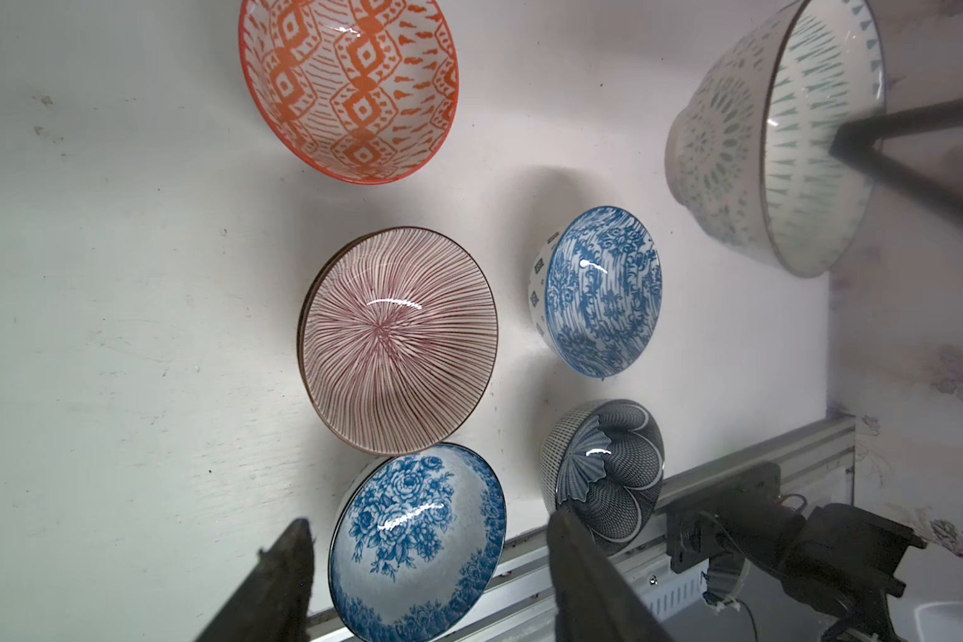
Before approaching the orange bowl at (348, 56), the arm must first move 2.2 inches to the left and 3.8 inches up.
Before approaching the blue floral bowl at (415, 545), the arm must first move 0.6 inches to the left and 7.6 inches down.
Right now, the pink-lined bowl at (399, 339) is 7.0 inches from the gripper tips.
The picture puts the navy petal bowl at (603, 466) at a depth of 14.5 inches.
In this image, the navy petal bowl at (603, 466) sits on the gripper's right.
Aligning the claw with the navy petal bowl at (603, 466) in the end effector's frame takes 5.8 inches to the right and 7.9 inches down.
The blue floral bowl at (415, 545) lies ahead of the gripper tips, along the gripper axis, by 5.1 inches.
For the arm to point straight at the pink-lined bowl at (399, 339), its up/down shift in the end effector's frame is 2.2 inches down.
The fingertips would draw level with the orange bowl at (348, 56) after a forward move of 9.2 inches.
